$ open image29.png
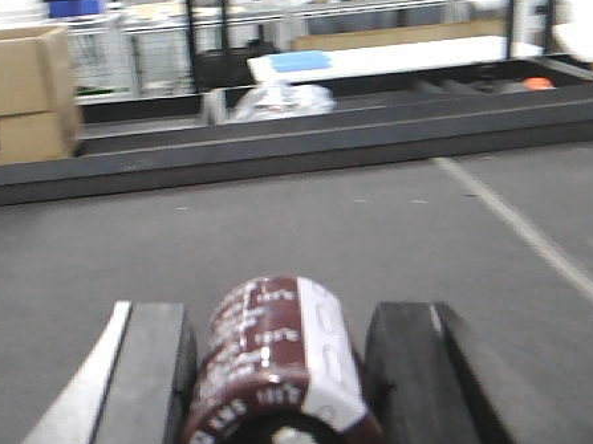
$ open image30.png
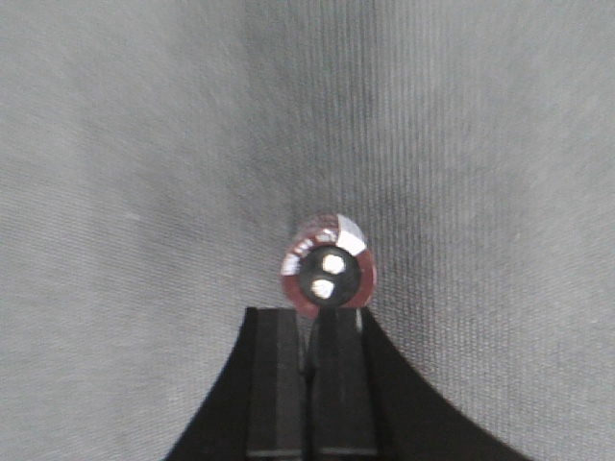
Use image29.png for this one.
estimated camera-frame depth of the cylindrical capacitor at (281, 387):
9.4cm
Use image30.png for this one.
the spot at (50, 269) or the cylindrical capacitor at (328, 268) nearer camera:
The cylindrical capacitor at (328, 268)
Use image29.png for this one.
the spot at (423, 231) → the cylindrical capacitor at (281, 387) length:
87.2cm
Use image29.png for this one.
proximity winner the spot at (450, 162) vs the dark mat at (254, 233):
The dark mat at (254, 233)
